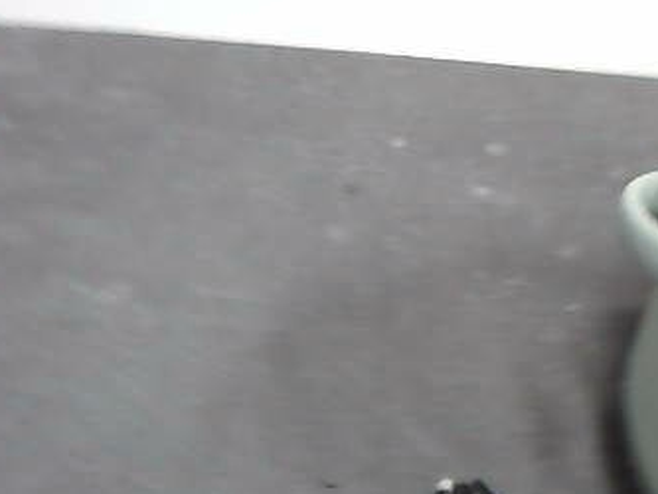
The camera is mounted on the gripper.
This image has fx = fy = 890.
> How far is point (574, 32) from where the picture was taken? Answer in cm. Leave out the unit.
75.6
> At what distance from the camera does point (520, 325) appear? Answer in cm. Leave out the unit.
39.7
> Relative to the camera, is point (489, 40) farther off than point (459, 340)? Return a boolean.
true
